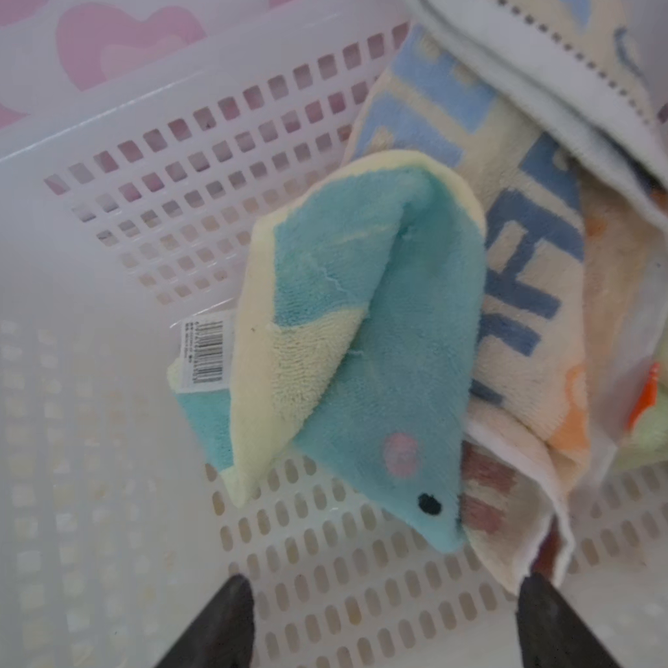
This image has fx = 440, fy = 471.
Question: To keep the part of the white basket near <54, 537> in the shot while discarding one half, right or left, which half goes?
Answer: right

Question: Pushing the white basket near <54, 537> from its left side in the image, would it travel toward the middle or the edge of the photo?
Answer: the middle

